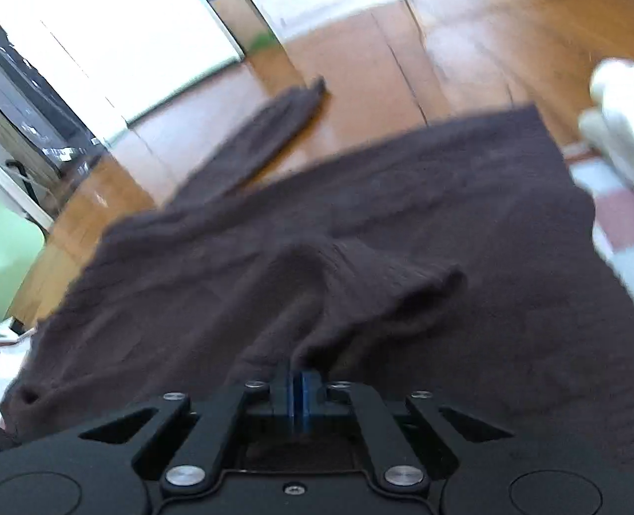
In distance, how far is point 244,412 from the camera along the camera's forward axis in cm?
8.5

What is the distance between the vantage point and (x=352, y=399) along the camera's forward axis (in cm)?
9.0

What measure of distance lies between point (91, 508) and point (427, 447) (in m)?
0.07

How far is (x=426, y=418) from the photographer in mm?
76

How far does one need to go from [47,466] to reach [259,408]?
0.185ft

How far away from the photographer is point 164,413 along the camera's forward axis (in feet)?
0.25

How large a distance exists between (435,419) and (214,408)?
52mm

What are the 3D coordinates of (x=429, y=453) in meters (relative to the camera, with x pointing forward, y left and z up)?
(0.072, -0.026, -0.044)

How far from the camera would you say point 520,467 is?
0.05 metres

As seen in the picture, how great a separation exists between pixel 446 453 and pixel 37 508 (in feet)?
0.25

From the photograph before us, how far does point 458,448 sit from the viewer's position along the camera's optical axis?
2.46 inches

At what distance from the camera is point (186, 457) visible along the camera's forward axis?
2.28 inches

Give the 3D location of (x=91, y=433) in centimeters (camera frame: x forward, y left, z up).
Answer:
(6.4, 5.0, -3.8)

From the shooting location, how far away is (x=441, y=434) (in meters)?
0.07
